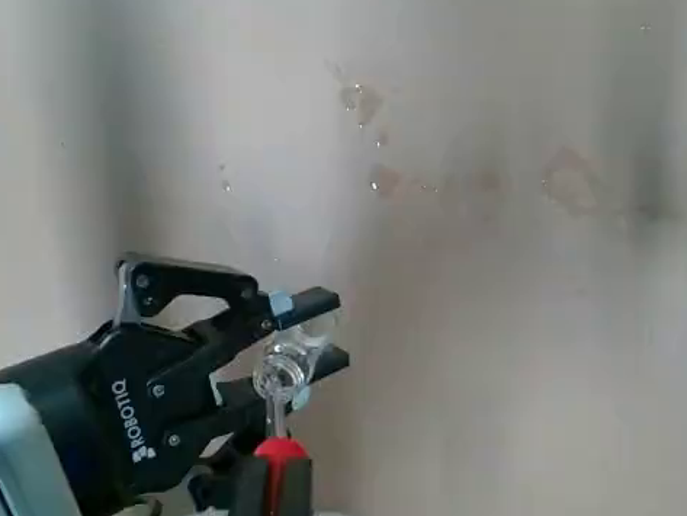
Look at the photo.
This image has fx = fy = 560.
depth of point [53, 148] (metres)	0.502
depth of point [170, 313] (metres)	0.436
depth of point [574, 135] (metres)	0.349
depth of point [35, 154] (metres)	0.511
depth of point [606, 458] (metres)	0.375
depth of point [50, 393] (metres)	0.215
